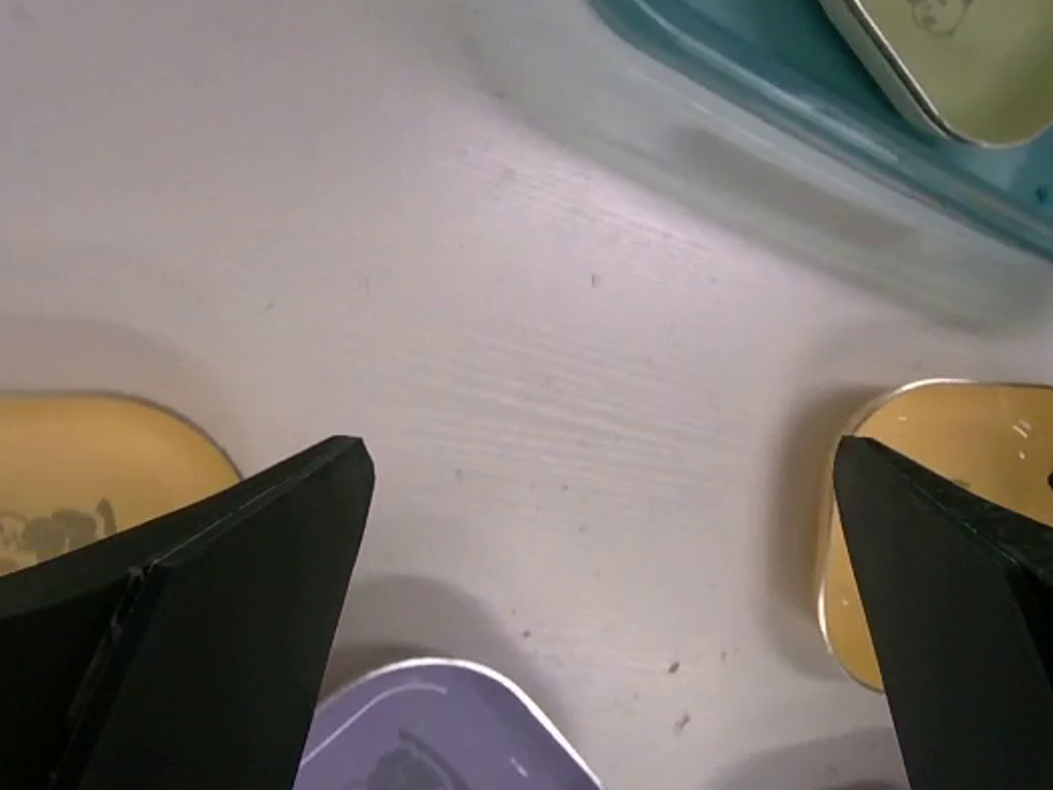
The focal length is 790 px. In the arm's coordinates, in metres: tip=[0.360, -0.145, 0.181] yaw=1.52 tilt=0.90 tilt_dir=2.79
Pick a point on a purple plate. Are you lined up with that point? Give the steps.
Purple plate: pixel (429, 750)
Going straight down, the gripper lands at: (465, 391)
Gap right in the picture ≈ -0.016 m
Gap up in the picture ≈ -0.144 m
Picture right, in the arm's axes = (cos(yaw), sin(yaw)) = (cos(1.52), sin(1.52)) = (0.051, 0.999)
Picture up, in the arm's axes = (-sin(yaw), cos(yaw)) = (-0.999, 0.051)
Move = gap right × picture right + gap up × picture up = -0.016 × (0.051, 0.999) + (-0.144) × (-0.999, 0.051) = (0.143, -0.023) m
Target = tip + move = (0.360, -0.145) + (0.143, -0.023) = (0.503, -0.168) m
Length of the move = √(0.143² + (-0.023)²) = 0.145 m
Lined up (within 0.02 m)? 0.145 ≥ 0.02, so no
